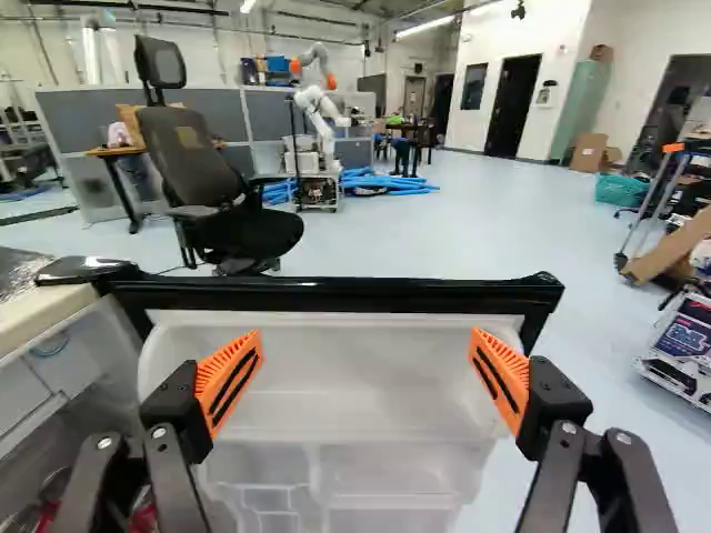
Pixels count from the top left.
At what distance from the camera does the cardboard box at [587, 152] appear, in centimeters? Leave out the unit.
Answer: 504.7
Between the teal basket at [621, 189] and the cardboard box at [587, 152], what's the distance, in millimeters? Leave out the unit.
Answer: 2631
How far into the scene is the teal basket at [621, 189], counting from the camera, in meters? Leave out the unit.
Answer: 3.135
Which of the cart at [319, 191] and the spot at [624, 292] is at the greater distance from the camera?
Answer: cart at [319, 191]
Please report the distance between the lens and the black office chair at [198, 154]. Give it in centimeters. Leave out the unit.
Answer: 125.4
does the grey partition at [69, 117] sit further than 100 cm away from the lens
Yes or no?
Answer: Yes.
